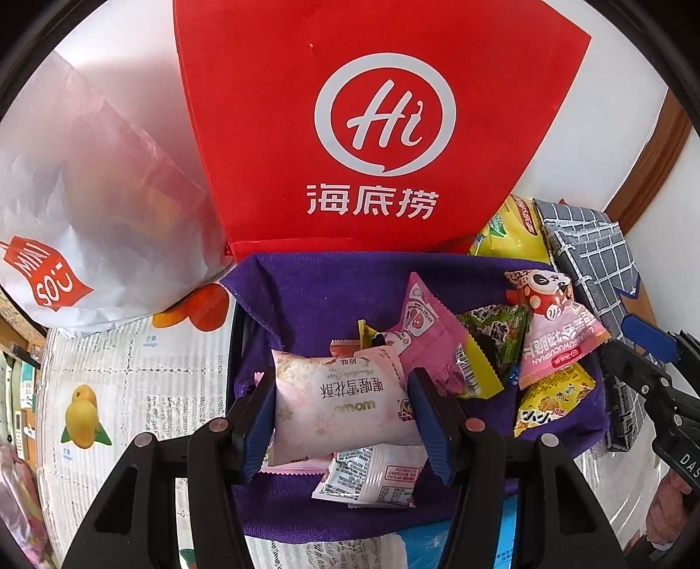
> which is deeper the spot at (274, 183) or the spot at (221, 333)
the spot at (221, 333)
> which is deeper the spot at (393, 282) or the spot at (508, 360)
the spot at (393, 282)
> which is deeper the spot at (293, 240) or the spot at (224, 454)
the spot at (293, 240)
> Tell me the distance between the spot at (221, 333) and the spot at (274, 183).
about 0.131 metres
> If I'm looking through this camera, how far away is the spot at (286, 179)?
about 0.158 metres
